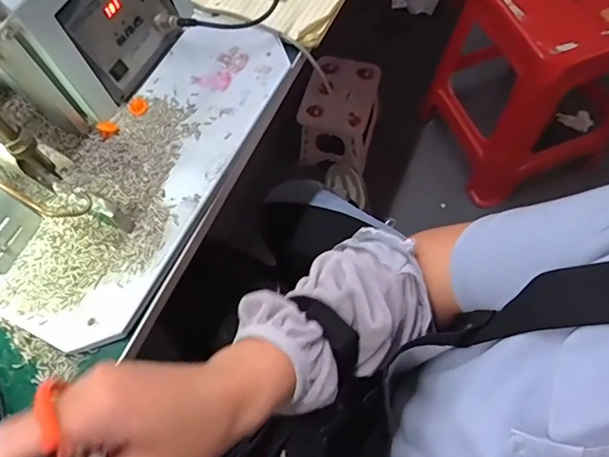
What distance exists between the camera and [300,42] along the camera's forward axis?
536 mm

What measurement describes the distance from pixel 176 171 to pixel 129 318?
151 millimetres

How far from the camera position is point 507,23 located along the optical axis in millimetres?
899

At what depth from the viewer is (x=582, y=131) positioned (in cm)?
136.5

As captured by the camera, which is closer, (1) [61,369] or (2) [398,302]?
(2) [398,302]

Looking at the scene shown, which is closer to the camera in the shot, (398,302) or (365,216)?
(398,302)

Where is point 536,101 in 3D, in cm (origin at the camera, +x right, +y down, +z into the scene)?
(51.1, -28.0, 101.5)

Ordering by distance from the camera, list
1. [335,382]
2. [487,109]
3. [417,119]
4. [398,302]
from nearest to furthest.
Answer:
[335,382], [398,302], [487,109], [417,119]

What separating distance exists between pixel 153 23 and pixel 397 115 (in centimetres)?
81.3

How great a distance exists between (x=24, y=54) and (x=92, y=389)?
31.9 cm

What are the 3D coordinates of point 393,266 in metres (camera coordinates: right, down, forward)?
(0.066, 0.028, 0.345)

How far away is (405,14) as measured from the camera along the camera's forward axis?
1511 mm

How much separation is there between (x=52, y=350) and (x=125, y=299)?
0.249 feet

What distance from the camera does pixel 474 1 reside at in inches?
38.00

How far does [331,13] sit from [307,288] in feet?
1.219

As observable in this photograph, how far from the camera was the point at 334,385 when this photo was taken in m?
0.297

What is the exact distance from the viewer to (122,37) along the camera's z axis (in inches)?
19.48

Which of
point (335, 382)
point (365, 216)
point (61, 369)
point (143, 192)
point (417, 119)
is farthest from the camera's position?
point (417, 119)

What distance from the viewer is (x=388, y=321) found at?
12.29 inches

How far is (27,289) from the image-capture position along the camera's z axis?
436 millimetres

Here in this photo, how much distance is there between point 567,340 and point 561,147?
1200mm

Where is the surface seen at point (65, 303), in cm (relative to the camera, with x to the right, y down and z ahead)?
(-21.6, 6.7, 42.8)

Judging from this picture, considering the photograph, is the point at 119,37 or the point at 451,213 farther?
the point at 451,213
